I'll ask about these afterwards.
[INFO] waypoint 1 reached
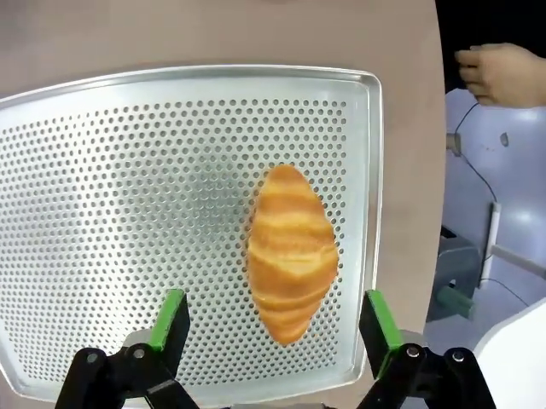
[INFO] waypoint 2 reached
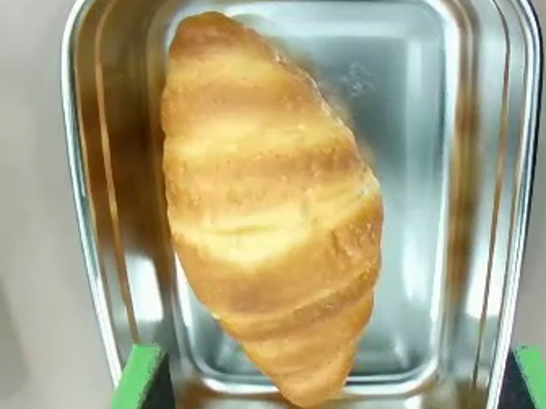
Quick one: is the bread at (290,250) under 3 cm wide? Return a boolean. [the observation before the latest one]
false
